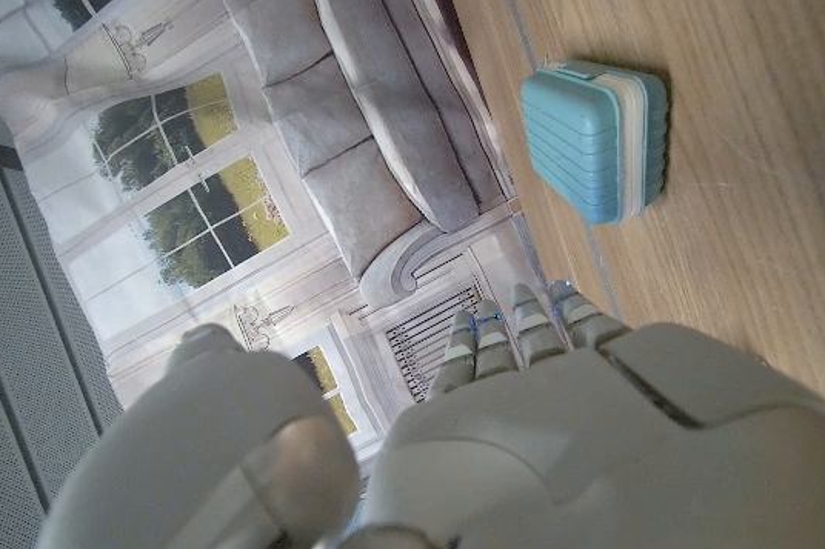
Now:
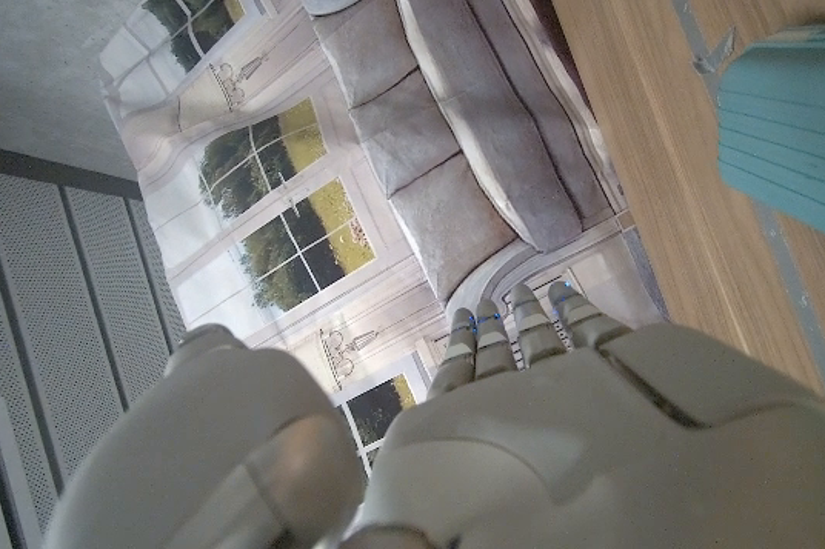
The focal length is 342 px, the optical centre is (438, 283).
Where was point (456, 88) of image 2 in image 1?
[368, 76]
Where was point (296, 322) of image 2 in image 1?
[207, 299]
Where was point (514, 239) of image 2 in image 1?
[421, 220]
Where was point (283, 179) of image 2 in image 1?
[191, 153]
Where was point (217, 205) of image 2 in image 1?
[116, 177]
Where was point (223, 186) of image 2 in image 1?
[122, 157]
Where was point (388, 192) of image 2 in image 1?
[302, 172]
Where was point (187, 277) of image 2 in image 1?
[80, 253]
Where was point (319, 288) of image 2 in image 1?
[232, 264]
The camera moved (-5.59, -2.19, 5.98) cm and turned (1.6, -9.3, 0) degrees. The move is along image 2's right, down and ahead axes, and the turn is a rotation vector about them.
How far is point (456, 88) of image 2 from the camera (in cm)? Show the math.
In image 1: (368, 76)
Lens distortion: small, but non-square pixels can throw off triangulation
Estimated depth ≈ 60.9 cm
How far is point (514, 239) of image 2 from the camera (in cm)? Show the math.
In image 1: (421, 220)
Lens distortion: small
Without the rotation = (421, 220) rotated by (-1.6, 9.3, 0) degrees = (477, 230)
Parallax in x = 477 - 514 = -37 px
Pixels from centre = 477 - 438 = 39 px
Depth = (focal length · move right - pixels from centre · move ahead) / parallax = (342 · (-5.59) - 39 · 5.98) / (-37) = (-1911.78 - 233.22) / (-37) = -2145 / (-37) = 58.0 cm
